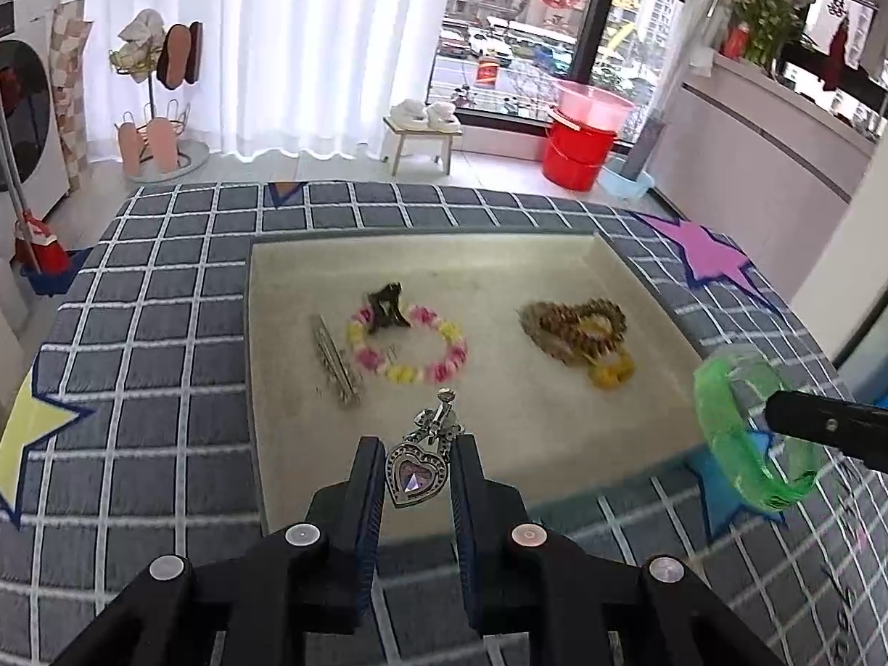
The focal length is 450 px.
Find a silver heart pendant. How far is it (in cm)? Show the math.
Location: (414, 481)
Edge pixels: (391, 502), (456, 417)
Size in pixels = √((456 − 391)² + (502 − 417)²) = 107 px
True size ≈ 3.3 cm
Distance from the camera = focal length × true size ÷ size in pixels = 450 × 3.3 ÷ 107 = 13.9 cm
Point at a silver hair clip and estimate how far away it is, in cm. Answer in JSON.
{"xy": [338, 365], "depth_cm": 24.9}
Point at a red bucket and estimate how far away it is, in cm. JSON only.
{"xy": [581, 144], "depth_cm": 170.7}
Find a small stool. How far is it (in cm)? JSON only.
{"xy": [421, 136], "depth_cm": 160.0}
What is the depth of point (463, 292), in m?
0.321
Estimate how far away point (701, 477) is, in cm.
23.7
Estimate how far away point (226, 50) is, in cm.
133.9
